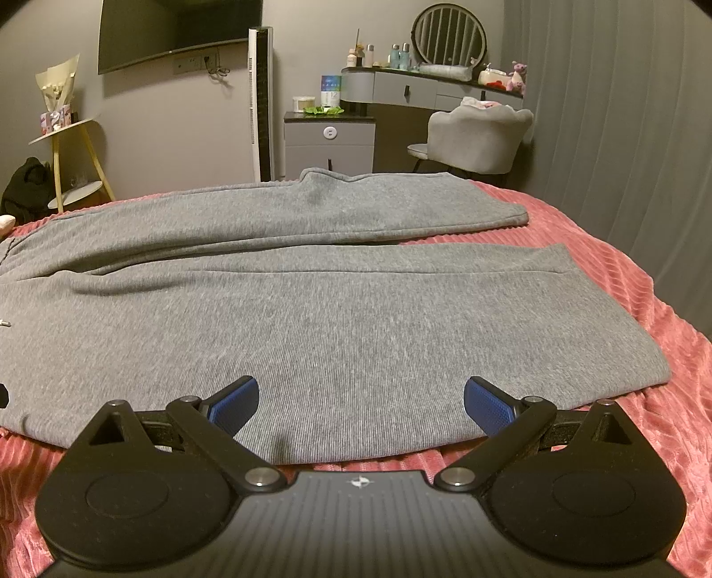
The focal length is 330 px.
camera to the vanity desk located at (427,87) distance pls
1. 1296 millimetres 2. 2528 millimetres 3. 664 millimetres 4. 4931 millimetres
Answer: 1
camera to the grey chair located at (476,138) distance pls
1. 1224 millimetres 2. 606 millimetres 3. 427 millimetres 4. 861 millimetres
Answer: 1
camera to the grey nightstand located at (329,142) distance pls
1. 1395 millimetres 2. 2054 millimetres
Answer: 1
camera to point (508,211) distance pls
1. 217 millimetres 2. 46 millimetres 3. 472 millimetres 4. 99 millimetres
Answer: 3
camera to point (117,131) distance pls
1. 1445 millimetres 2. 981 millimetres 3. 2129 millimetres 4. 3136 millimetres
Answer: 1
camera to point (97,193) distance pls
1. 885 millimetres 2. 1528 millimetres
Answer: 2
